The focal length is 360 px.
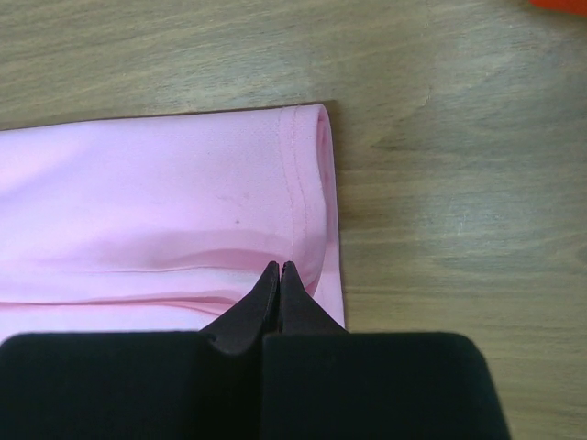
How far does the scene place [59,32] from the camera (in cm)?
17.5

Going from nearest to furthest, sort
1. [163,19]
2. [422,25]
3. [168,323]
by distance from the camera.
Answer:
[422,25]
[163,19]
[168,323]

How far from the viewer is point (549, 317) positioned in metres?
0.170

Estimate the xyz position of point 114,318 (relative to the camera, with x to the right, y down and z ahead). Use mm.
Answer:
(-133, 71, 261)

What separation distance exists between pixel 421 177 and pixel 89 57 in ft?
0.558

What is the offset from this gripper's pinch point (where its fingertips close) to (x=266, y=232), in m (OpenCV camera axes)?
(-0.010, -0.014, 0.049)

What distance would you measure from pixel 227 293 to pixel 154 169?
0.295 feet

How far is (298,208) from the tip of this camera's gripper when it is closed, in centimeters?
4.7

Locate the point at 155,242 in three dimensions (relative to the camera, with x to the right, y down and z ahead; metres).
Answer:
(-0.088, 0.013, 0.224)

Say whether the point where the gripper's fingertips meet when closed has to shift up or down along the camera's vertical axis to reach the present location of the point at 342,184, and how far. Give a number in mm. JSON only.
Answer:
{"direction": "up", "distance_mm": 37}

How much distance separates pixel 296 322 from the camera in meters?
0.085

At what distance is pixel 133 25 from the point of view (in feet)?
0.540

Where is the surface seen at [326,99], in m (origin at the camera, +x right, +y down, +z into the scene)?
(0.013, -0.054, 0.157)

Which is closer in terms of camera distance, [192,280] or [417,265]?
[417,265]

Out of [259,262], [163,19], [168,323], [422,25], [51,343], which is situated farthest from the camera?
[168,323]

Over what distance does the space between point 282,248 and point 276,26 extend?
4.33 inches

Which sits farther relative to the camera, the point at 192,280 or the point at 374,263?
the point at 192,280

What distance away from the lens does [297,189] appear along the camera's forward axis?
181 millimetres

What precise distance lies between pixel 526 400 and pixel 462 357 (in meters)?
0.208

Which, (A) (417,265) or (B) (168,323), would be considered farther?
(B) (168,323)

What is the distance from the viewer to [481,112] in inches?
5.69

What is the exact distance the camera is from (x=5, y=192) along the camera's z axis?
22.7cm

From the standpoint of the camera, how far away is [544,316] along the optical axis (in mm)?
170

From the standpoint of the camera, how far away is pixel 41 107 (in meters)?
0.193

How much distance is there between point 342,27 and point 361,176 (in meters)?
0.063

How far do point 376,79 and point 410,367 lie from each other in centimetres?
14.0

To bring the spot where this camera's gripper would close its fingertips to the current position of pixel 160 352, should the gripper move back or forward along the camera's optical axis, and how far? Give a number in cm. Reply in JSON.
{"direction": "back", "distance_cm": 11.6}
